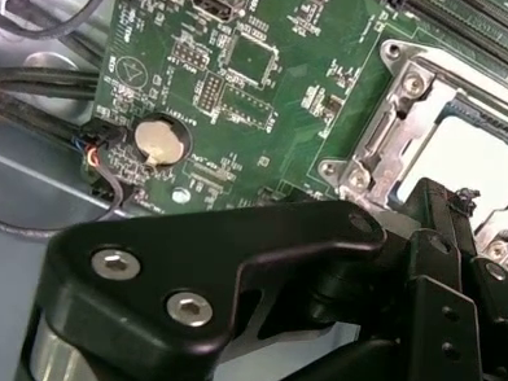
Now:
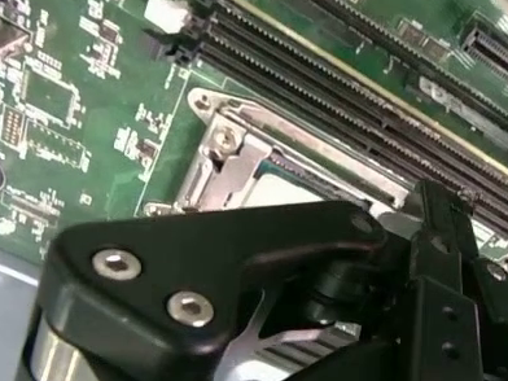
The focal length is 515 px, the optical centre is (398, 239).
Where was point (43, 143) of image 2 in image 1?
[235, 106]
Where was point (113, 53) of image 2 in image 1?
[317, 12]
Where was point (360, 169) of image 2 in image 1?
out of view
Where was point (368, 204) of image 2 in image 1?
out of view
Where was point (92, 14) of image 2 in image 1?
out of view
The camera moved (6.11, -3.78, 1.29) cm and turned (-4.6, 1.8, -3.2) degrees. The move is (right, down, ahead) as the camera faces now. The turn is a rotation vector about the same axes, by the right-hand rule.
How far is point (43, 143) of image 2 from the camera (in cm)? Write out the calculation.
In image 1: (235, 106)
Lens distortion: too large to triangulate
Estimated depth ≈ 18.4 cm
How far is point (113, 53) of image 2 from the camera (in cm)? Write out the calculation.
In image 1: (317, 12)
Lens distortion: small
Corrected for the turn = (317, 12) rotated by (4.6, -1.8, 3.2) degrees = (311, -46)
Parallax in x = 311 − 113 = 198 px
Pixels from centre = 311 − 398 = -87 px
Depth = (focal length × move right − pixels from centre × move ahead) ÷ parallax = (515 × 6.11 − (-87) × 1.29) ÷ 198 = (3146.65 − (-112.23)) ÷ 198 = 3258.88 ÷ 198 = 16.5 cm
